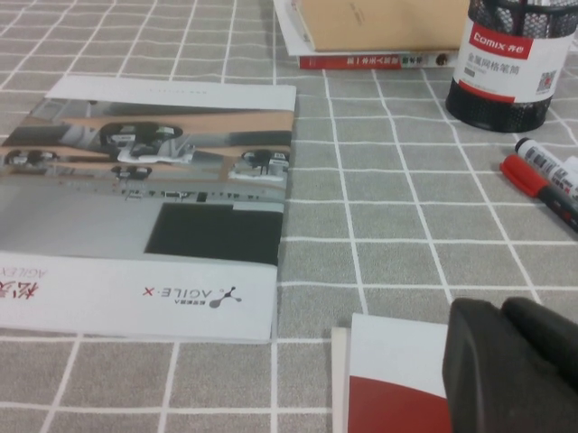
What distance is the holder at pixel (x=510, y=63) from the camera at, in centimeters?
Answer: around 41.0 cm
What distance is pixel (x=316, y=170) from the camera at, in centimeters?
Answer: around 39.5 cm
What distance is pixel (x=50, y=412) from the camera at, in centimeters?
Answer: around 24.4 cm
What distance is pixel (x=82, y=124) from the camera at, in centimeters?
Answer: around 43.6 cm
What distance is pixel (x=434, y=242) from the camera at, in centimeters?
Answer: around 33.7 cm
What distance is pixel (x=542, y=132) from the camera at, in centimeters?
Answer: around 44.3 cm
